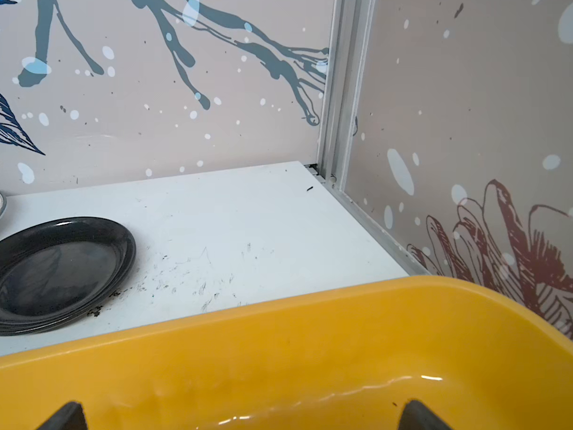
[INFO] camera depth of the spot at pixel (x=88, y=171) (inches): 17.0
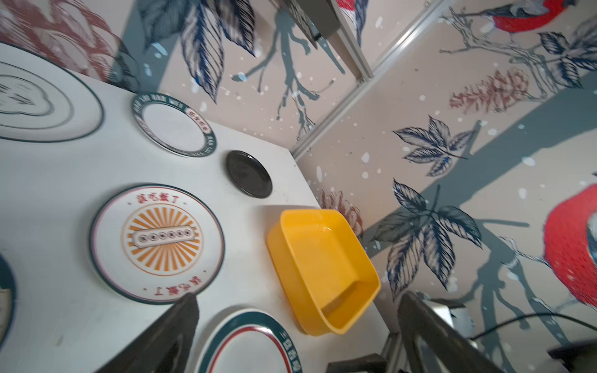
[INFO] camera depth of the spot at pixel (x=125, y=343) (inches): 9.0
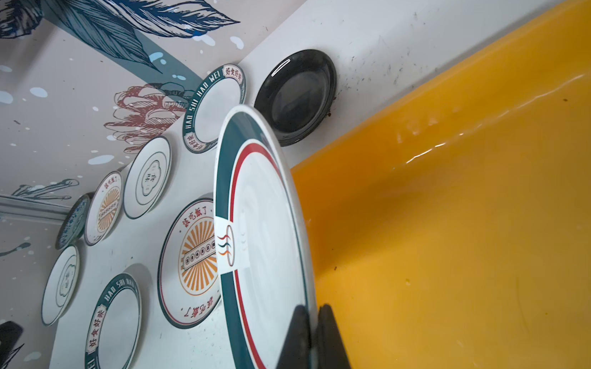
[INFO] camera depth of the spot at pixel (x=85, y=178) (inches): 28.0
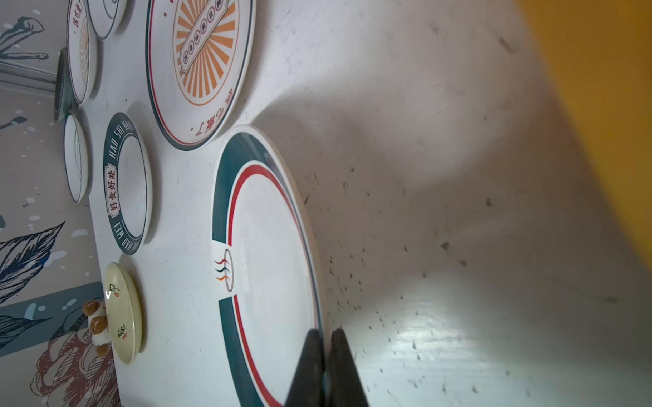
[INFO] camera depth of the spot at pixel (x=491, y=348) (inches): 4.1
